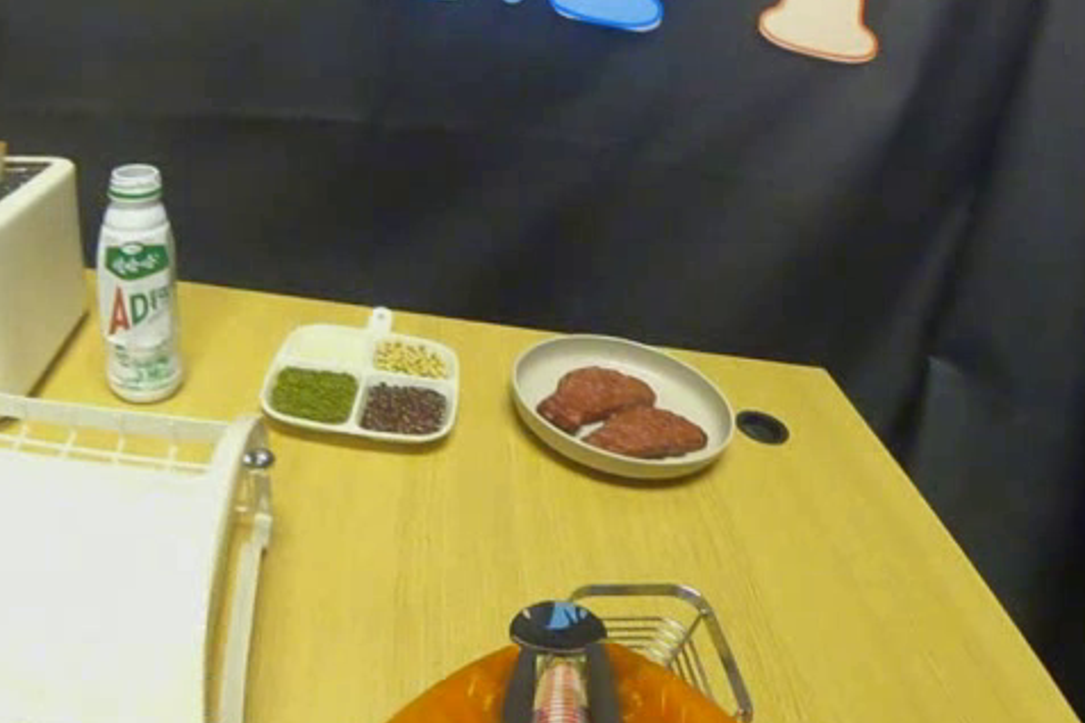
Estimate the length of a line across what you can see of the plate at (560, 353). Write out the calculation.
Actual size ≈ 19.1 cm
Edges: (512, 371), (725, 442)
Size in pixels = sqrt((725 - 512)^2 + (442 - 371)^2) = 225 px
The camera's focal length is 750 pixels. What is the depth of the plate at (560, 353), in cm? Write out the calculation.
Depth = focal length * actual size / size in pixels = 750 * 19.1 / 225 = 63.7 cm
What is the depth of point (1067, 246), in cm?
82.9
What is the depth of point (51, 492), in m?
0.373
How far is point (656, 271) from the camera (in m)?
0.916
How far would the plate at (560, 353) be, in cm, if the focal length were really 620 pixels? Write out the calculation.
Depth = focal length * actual size / size in pixels = 620 * 19.1 / 225 = 52.6 cm
